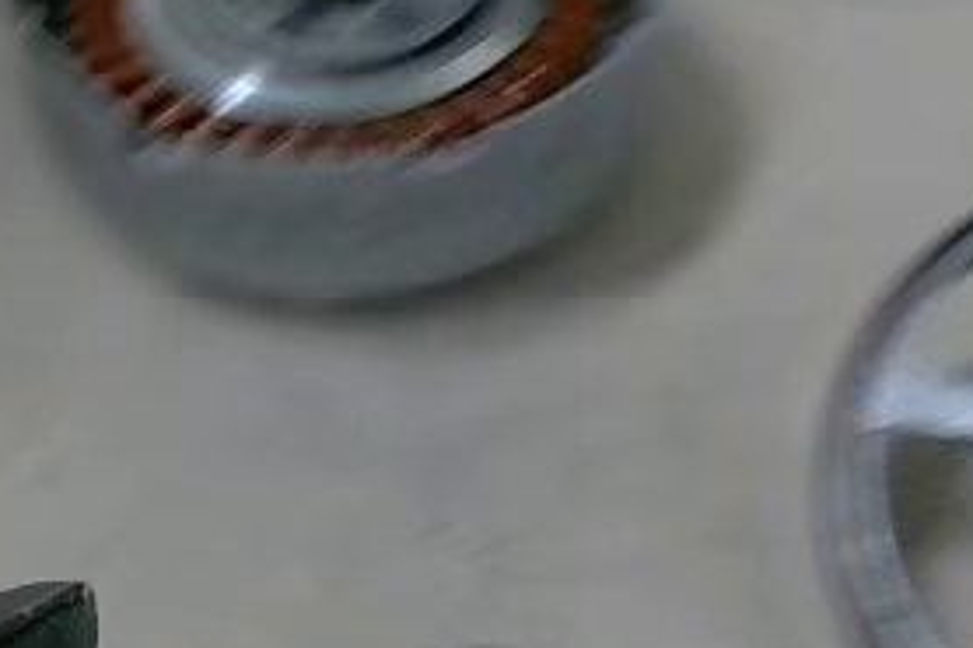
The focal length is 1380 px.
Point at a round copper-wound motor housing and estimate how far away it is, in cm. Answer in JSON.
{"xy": [323, 187], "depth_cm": 17.1}
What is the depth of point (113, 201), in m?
0.190
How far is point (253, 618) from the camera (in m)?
0.157
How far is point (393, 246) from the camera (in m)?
0.178
